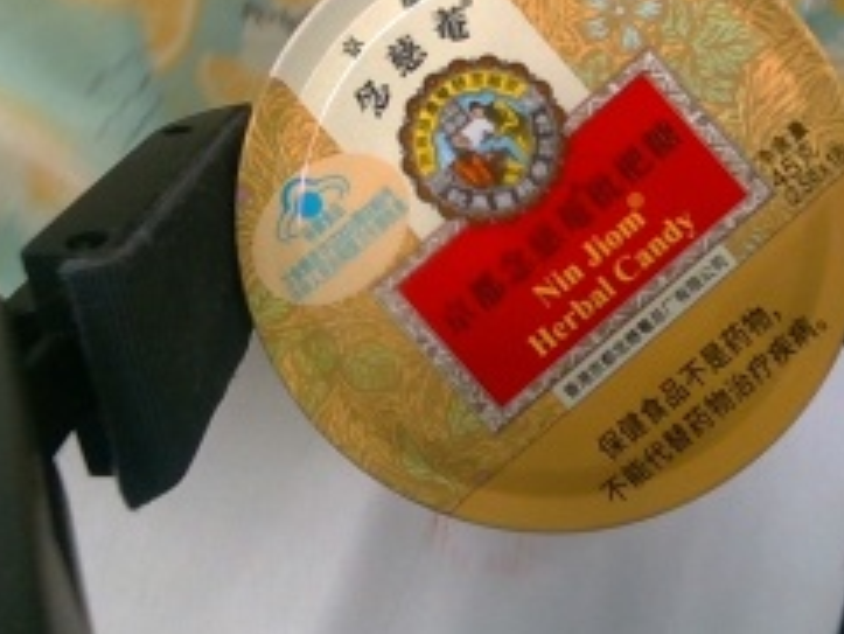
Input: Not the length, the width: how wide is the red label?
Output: Somewhere near 0.013 m.
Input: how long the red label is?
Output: Estimated 0.033 m.
